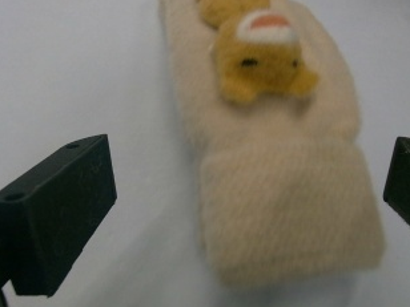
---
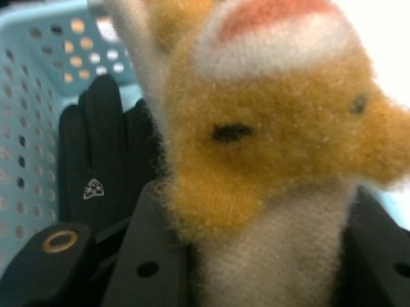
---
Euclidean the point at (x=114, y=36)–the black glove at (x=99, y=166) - 103 mm
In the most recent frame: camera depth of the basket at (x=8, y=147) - 174 mm
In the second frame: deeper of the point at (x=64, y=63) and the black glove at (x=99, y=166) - the point at (x=64, y=63)
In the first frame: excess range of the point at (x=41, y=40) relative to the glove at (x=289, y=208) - 86 mm
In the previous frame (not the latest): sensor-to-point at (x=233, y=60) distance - 123 mm
